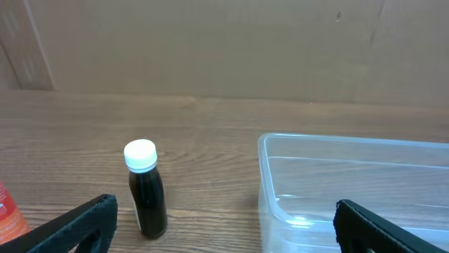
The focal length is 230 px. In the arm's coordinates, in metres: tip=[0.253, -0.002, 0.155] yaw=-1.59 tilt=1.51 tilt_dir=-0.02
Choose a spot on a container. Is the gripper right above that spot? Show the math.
Container: at (387, 174)
Where the gripper would land: below the picture
Error right in the picture ≈ 0.211 m
Error up in the picture ≈ 0.151 m
Picture right, in the arm's axes = (cos(yaw), sin(yaw)) = (cos(-1.59), sin(-1.59)) = (-0.019, -1.000)
Picture up, in the arm's axes = (-sin(yaw), cos(yaw)) = (1.000, -0.019)
Move = error right × picture right + error up × picture up = 0.211 × (-0.019, -1.000) + 0.151 × (1.000, -0.019) = (0.147, -0.214) m
New position = tip + move = (0.253, -0.002) + (0.147, -0.214) = (0.400, -0.216) m
Distance to move = √(0.147² + (-0.214)²) = 0.260 m
Lined up (within 0.02 m)? 0.260 ≥ 0.02, so no
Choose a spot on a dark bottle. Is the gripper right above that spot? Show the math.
Dark bottle: at (141, 157)
Where the gripper would land: below the picture
Error right in the picture ≈ -0.074 m
Error up in the picture ≈ 0.106 m
Picture right, in the arm's axes = (cos(yaw), sin(yaw)) = (cos(-1.59), sin(-1.59)) = (-0.019, -1.000)
Picture up, in the arm's axes = (-sin(yaw), cos(yaw)) = (1.000, -0.019)
Move = error right × picture right + error up × picture up = -0.074 × (-0.019, -1.000) + 0.106 × (1.000, -0.019) = (0.107, 0.072) m
New position = tip + move = (0.253, -0.002) + (0.107, 0.072) = (0.360, 0.070) m
Distance to move = √(0.107² + 0.072²) = 0.129 m
Lined up (within 0.02 m)? 0.129 ≥ 0.02, so no
